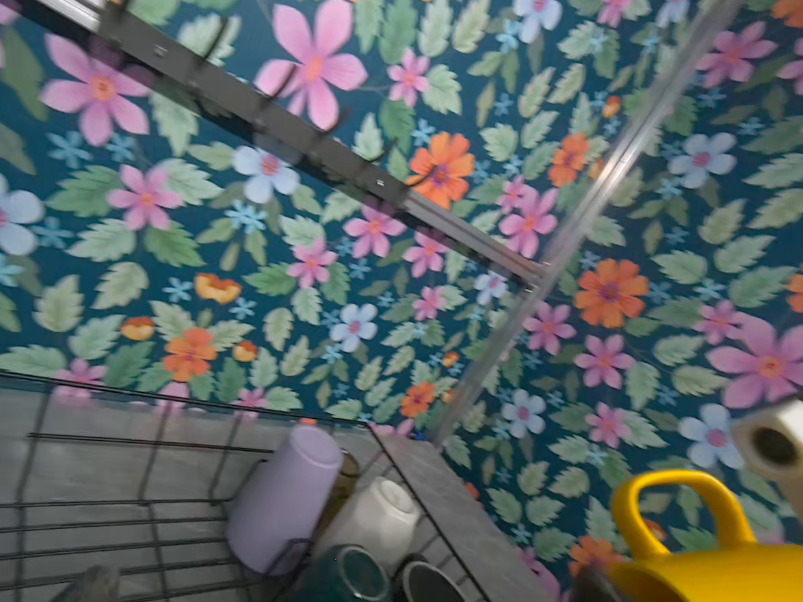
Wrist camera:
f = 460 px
In a left-to-right mirrored copy of this picture, which half holds the lilac tumbler: right or left?
Right.
After a quarter turn to the left, which edge would the lilac tumbler be closer to, the bottom or top?
Bottom.
